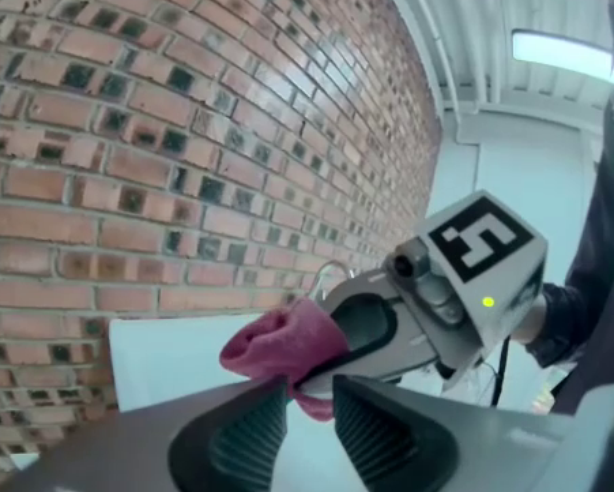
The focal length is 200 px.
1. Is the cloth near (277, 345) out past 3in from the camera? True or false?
True.
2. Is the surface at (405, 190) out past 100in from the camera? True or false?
False.
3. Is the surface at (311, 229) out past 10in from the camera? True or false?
True.
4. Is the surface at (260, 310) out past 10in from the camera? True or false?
True.
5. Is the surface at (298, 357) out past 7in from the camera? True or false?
False.
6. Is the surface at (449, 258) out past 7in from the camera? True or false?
False.
